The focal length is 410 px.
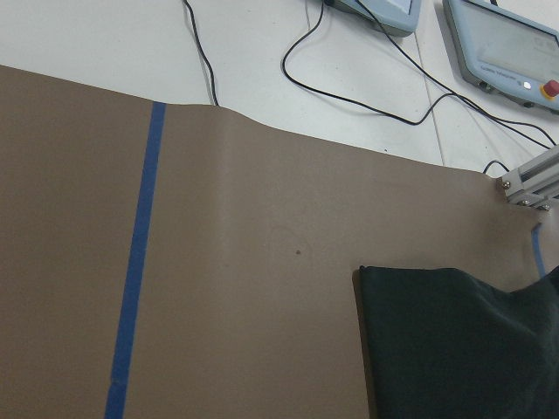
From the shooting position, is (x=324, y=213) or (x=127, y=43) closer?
(x=324, y=213)

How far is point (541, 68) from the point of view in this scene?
758 millimetres

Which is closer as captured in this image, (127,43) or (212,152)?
(212,152)

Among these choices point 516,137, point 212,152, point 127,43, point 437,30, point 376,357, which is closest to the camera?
point 376,357

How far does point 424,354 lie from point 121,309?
23.0 cm

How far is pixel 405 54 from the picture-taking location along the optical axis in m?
0.668

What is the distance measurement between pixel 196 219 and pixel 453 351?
0.235 m

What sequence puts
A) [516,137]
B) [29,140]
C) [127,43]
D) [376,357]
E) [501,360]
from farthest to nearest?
1. [516,137]
2. [127,43]
3. [501,360]
4. [376,357]
5. [29,140]

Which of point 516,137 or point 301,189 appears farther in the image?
point 516,137

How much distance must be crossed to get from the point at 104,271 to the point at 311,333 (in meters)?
0.151

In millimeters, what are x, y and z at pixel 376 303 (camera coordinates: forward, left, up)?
(328, -78, -74)

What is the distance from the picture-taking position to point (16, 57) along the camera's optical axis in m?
0.415

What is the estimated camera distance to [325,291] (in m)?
0.318

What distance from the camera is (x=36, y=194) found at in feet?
0.879

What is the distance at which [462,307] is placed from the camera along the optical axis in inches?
13.99

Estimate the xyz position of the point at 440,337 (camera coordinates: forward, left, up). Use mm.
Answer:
(334, -132, -103)

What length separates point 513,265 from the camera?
409mm

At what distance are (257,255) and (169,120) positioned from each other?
130 mm

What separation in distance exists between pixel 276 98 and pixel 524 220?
32.4cm

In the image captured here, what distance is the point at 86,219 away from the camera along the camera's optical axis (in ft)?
0.896

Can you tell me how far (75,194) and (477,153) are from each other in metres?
0.574

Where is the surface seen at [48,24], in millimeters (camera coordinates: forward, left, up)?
(444, 254, 206)

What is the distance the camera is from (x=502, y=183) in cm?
44.1
